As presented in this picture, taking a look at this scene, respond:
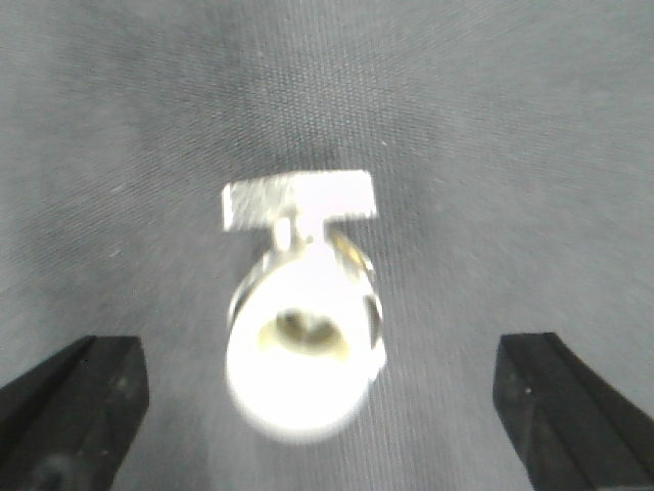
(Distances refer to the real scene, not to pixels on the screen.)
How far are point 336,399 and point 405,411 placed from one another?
102 mm

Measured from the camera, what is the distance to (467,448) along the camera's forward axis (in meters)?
0.220

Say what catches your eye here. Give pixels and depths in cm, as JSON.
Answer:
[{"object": "dark grey woven table", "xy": [511, 153], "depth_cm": 20.9}, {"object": "small silver metal valve", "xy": [298, 352], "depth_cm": 13.6}]

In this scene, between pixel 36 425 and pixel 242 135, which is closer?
pixel 36 425

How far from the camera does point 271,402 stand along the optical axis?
5.20 inches

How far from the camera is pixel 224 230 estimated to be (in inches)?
8.56

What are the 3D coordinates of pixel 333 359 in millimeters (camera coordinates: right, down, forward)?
(5, 36, 134)

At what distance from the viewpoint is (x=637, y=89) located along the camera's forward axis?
20.6 centimetres

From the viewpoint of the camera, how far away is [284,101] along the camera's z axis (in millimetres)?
211

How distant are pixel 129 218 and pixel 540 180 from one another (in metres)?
0.175

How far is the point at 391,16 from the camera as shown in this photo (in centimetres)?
20.7

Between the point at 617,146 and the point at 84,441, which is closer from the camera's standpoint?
the point at 84,441

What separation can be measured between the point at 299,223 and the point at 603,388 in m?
0.095

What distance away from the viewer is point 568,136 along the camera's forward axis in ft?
0.683

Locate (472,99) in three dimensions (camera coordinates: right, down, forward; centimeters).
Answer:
(6.5, -5.1, 20.8)

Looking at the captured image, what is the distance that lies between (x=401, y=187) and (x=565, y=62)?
0.082 meters

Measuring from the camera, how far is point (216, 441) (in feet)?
0.744

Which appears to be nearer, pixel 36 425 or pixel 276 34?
pixel 36 425
